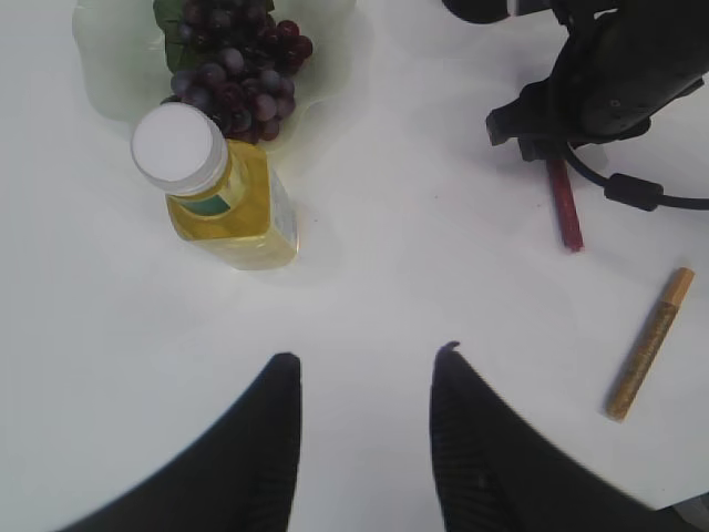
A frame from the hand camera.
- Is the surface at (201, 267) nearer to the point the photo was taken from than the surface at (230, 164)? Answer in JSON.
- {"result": false}
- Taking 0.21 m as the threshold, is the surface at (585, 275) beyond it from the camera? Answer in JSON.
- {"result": true}
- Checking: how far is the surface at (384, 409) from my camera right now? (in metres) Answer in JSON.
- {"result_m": 0.418}
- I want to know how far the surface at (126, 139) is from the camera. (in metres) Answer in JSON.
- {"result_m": 0.465}
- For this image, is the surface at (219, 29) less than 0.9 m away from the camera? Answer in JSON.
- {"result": true}
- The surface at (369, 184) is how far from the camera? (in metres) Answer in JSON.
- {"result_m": 0.451}
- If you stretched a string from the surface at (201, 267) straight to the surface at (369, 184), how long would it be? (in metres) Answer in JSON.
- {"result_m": 0.153}
